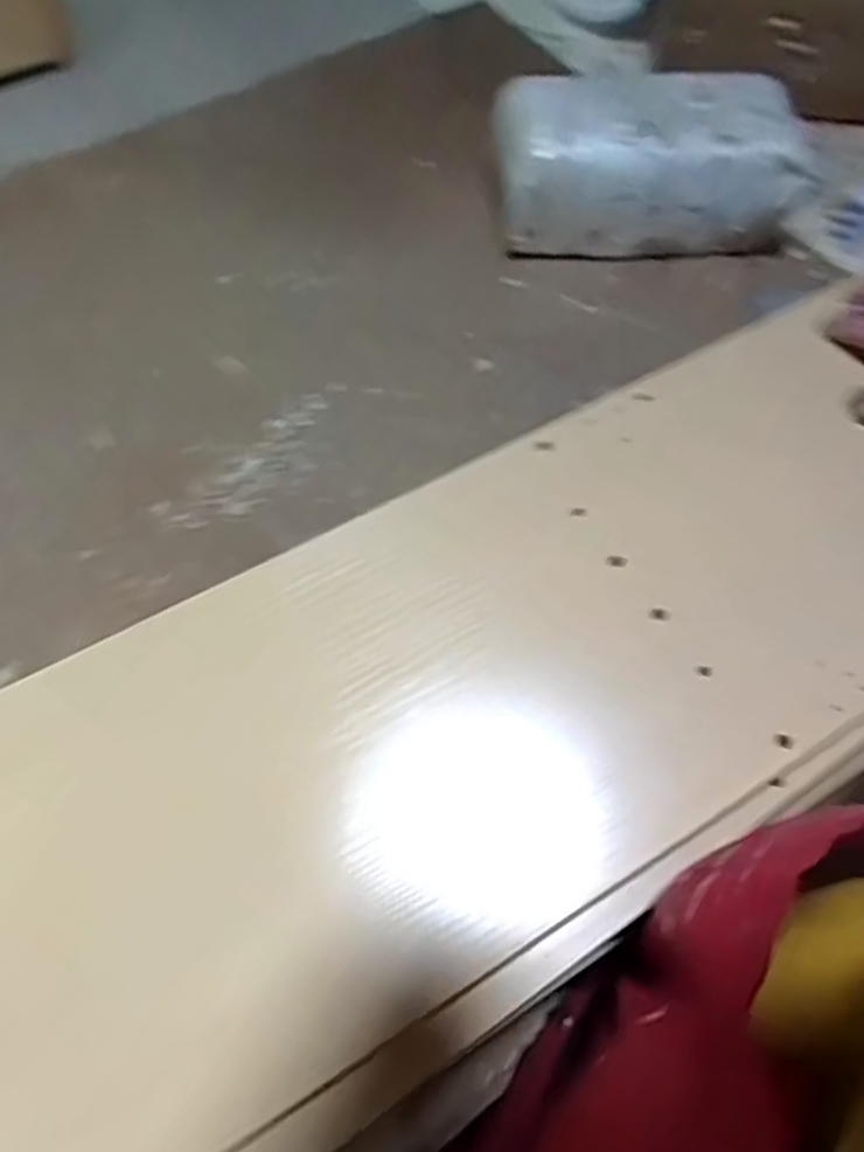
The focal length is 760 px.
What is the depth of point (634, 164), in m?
0.553
